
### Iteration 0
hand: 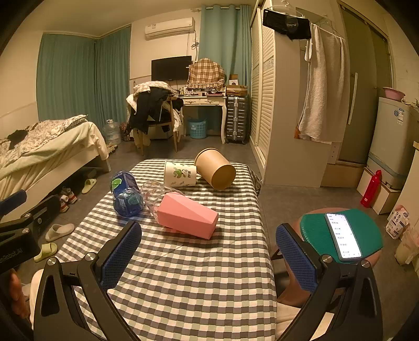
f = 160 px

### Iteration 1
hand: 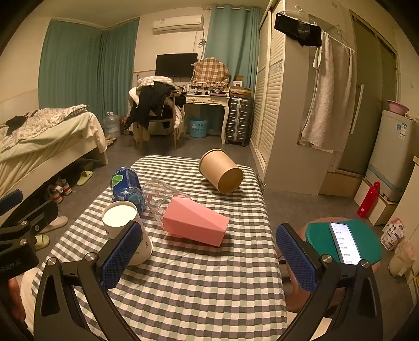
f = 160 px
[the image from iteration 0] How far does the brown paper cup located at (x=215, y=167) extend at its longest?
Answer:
~11.9 cm
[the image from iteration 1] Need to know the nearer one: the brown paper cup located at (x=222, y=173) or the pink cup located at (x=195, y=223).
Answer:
the pink cup
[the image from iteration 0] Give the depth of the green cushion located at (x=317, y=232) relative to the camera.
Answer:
~31.7 cm
